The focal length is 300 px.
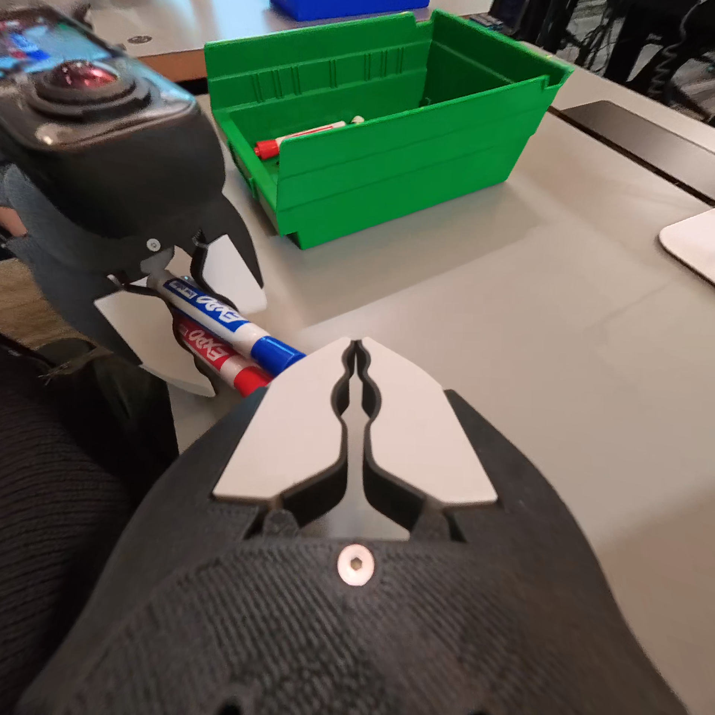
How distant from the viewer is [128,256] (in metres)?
0.142

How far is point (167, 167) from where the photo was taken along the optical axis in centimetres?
7.7

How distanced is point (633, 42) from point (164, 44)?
2301mm

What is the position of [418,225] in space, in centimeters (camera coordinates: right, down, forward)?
(6.5, -14.0, 31.7)

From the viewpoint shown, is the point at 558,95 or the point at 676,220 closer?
the point at 676,220

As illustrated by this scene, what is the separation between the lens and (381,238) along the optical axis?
0.306 metres

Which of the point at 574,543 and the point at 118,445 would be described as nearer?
the point at 574,543

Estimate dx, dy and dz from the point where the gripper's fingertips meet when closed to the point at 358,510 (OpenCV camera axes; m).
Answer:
(0.001, 0.100, 0.036)

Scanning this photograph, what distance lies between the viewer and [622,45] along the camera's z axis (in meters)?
1.543

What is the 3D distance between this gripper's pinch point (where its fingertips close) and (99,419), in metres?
0.256

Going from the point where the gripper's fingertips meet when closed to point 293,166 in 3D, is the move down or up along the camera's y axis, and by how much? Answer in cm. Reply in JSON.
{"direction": "up", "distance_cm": 13.2}

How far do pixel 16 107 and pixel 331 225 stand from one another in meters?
0.234

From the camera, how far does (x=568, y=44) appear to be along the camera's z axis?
2172 mm

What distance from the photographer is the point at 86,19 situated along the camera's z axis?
516mm

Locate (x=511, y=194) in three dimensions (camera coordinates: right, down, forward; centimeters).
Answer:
(17.7, -18.8, 34.6)

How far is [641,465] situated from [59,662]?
0.908 feet

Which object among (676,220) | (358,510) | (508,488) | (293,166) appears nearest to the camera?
(508,488)

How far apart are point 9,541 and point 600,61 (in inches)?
128.08

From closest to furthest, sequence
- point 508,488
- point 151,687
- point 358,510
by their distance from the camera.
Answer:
point 151,687
point 508,488
point 358,510

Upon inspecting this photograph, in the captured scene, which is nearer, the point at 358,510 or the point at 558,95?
the point at 358,510

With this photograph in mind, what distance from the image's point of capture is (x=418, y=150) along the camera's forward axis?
0.846ft

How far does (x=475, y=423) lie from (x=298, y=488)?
51mm

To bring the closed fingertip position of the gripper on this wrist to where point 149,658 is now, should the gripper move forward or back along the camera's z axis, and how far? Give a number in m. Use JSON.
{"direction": "back", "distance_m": 0.105}

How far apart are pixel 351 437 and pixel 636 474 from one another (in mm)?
186

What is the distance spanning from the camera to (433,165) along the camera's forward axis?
28.1cm

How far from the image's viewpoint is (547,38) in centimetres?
168.2

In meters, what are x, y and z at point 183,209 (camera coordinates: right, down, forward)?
(-0.051, -0.043, 0.087)
